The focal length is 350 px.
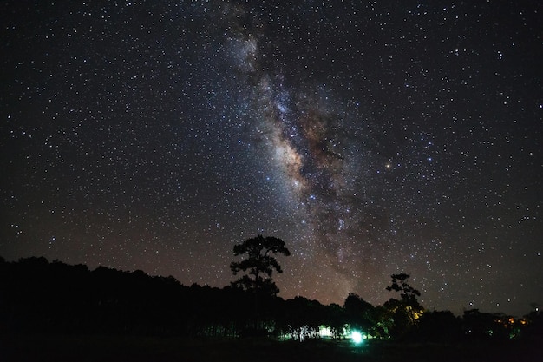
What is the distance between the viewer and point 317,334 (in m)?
64.4

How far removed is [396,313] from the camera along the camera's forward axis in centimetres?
5572

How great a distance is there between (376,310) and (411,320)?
83.6 feet

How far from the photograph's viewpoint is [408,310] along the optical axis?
52.9 metres

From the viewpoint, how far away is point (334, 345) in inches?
1046

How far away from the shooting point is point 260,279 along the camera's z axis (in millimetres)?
33844

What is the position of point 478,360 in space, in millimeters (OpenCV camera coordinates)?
(10932, 9488, 18719)

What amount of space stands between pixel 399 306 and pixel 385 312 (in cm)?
1017

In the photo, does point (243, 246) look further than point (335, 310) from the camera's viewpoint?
No

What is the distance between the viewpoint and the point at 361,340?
4200cm

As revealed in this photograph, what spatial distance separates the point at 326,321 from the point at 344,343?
1346 inches

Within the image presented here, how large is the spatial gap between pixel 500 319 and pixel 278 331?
32.4 meters

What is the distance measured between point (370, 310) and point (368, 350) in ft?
198

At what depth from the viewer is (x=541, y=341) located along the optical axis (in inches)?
1017

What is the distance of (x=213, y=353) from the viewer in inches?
701

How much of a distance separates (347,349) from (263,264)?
1225 centimetres

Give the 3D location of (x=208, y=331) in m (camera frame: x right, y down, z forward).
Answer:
(-10.00, 23.87, 56.34)

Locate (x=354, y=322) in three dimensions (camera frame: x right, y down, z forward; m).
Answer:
(17.16, 29.29, 73.38)

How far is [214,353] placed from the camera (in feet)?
58.4
